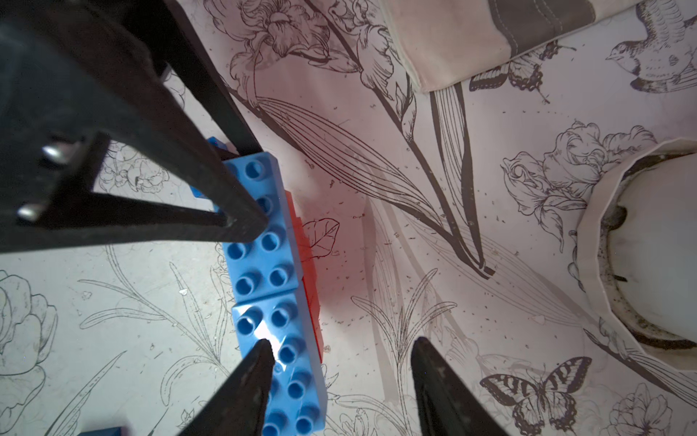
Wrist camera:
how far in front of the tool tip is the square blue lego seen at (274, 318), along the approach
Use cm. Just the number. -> 1.7
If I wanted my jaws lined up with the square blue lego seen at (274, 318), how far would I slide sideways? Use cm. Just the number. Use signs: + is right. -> -3.2
